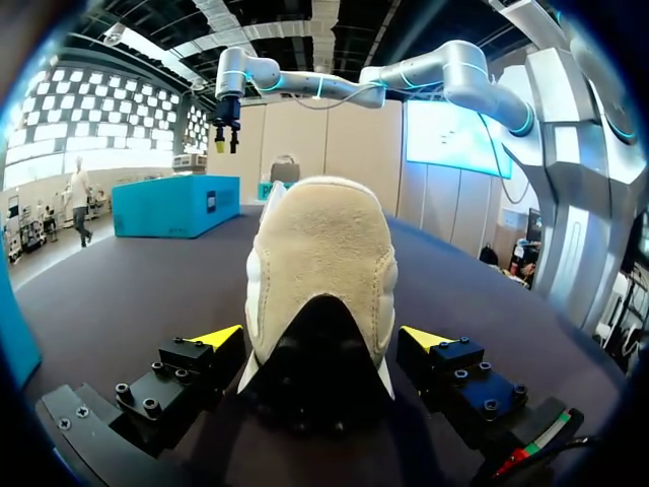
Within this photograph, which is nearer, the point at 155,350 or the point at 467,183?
the point at 155,350

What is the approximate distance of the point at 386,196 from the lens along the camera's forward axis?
215.1 centimetres

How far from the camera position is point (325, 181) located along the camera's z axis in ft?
0.240

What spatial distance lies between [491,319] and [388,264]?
21.7cm

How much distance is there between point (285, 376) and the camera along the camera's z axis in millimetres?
68

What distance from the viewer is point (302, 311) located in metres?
0.066

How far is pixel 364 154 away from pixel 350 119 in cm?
42.8

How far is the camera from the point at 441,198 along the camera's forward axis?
2176mm

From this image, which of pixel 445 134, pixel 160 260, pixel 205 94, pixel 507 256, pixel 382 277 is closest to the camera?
pixel 382 277

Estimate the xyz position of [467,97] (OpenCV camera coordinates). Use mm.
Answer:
(327, -339, 307)

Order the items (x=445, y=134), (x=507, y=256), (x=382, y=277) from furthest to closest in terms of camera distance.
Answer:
(x=507, y=256), (x=445, y=134), (x=382, y=277)

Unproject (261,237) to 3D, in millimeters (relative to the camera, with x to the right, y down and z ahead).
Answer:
(-24, -4, 81)

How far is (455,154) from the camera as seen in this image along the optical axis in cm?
151.0

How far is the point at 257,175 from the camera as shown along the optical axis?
2.363m

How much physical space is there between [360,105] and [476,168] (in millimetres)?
1445

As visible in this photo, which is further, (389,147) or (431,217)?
(431,217)

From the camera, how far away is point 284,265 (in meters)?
0.074

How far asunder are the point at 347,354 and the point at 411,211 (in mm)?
2367

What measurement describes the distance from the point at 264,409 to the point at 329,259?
0.275 feet

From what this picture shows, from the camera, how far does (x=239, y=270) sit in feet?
0.933

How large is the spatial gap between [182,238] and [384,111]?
225.5 cm

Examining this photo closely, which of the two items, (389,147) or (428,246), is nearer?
(428,246)

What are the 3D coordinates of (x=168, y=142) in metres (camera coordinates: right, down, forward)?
(-4.282, -2.952, 4.290)
